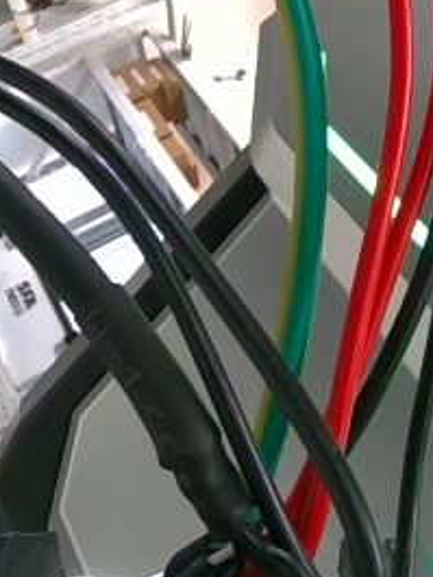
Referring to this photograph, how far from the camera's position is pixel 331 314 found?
0.20 metres

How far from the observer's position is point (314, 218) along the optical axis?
10.4cm

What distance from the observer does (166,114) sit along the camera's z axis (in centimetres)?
373.0

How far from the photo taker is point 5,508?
22.0cm

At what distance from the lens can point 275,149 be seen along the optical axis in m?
0.21

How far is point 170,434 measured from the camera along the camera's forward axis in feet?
0.31

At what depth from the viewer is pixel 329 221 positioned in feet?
0.66
